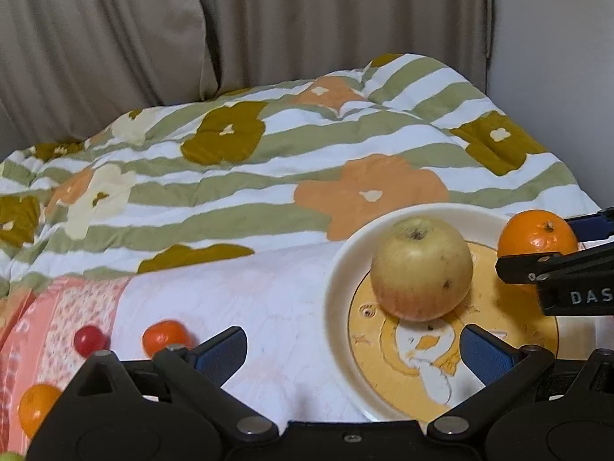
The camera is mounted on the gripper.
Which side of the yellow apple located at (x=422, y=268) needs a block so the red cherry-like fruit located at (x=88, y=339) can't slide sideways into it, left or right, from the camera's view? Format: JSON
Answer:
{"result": "left"}
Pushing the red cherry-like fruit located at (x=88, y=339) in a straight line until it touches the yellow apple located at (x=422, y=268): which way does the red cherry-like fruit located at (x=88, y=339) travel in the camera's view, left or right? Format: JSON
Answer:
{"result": "right"}
